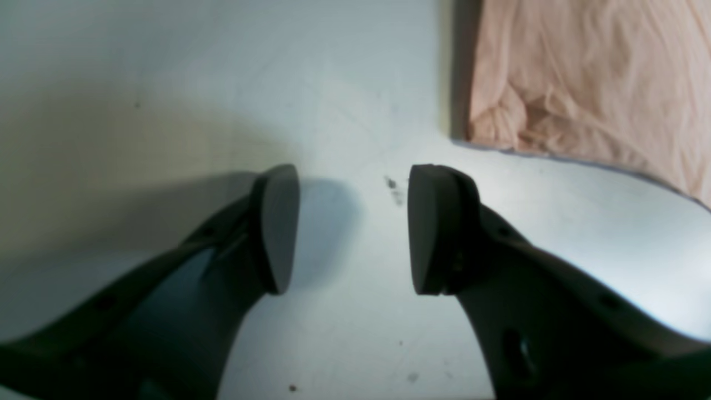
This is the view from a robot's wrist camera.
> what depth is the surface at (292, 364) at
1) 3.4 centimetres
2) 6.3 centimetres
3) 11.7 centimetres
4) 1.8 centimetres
3
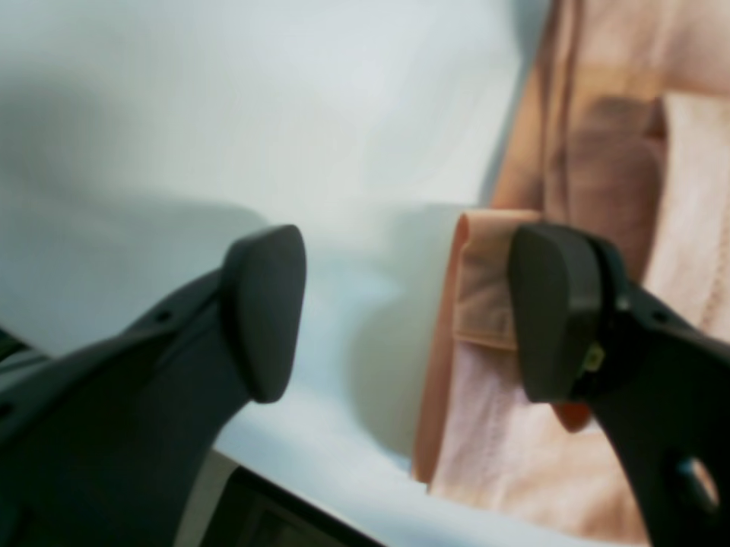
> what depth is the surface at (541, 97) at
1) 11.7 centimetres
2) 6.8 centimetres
1
